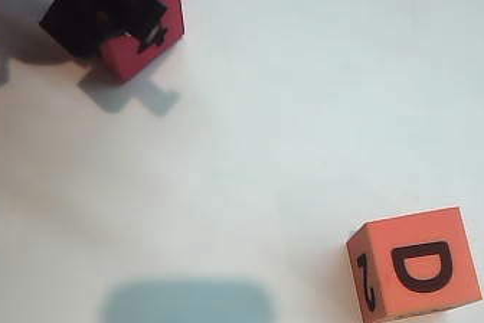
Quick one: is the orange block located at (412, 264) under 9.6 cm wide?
yes
